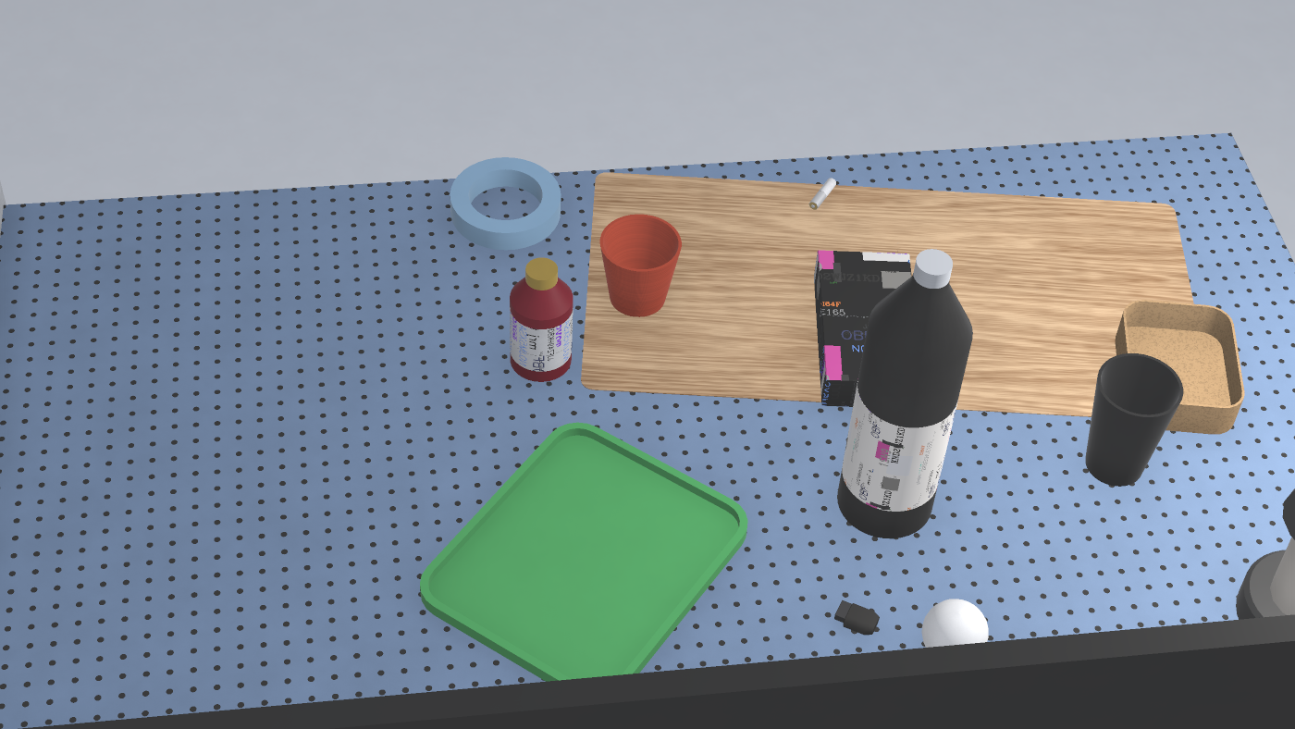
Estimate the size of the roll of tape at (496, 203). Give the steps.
Real span ≈ 11.1 cm
Edge pixels: (450, 203), (560, 203)
Span in the image = 560 - 450 = 110 px
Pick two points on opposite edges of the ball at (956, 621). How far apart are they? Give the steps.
Real span ≈ 5.4 cm
Edge pixels: (922, 624), (985, 619)
Span in the image = √((985 - 922)² + (624 - 619)²) = 63 px
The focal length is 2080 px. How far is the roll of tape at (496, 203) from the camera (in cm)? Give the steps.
Distance from the camera = focal length · real span / span in the image = 2080 · 11.1 / 110 = 209.9 cm
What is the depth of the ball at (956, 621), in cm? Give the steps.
Distance from the camera = focal length · real span / span in the image = 2080 · 5.4 / 63 = 178.3 cm
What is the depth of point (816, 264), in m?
2.093
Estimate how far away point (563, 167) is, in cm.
341.4
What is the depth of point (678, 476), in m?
1.914
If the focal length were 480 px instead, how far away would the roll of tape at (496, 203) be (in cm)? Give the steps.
Distance from the camera = focal length · real span / span in the image = 480 · 11.1 / 110 = 48.4 cm
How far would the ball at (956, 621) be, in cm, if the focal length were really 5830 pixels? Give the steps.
Distance from the camera = focal length · real span / span in the image = 5830 · 5.4 / 63 = 499.7 cm
